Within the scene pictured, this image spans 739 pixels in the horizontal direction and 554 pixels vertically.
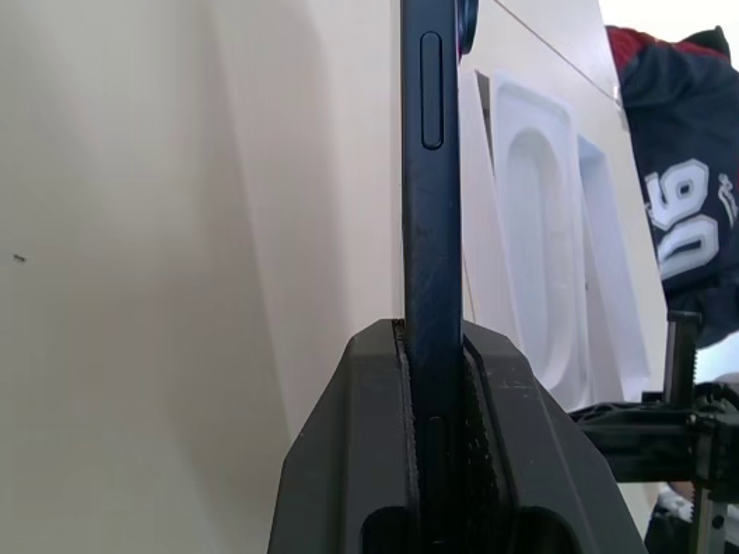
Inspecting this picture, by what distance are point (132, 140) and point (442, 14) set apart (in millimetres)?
83

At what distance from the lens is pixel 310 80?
7.71 inches

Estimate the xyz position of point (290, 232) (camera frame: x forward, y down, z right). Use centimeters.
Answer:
(17.2, -1.4, -2.4)

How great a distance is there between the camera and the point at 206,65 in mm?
159

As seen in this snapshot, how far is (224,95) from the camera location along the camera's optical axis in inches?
6.35

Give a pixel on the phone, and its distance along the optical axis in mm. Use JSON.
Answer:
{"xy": [430, 164], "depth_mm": 85}

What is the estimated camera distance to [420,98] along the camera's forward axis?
87 mm

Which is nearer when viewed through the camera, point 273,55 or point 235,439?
point 235,439

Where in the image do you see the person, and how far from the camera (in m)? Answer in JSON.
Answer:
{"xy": [687, 190], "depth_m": 0.985}

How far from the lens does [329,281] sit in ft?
0.60

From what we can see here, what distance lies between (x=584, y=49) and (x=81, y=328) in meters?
0.61

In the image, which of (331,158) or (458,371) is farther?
(331,158)

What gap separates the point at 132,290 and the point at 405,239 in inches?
2.87

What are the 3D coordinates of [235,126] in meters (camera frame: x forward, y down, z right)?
(0.162, -0.044, -0.039)

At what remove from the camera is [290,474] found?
6.3 centimetres

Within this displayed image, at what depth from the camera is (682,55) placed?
0.93 meters

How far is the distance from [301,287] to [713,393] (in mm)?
202

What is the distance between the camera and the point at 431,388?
0.08m

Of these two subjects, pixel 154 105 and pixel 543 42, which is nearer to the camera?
pixel 154 105
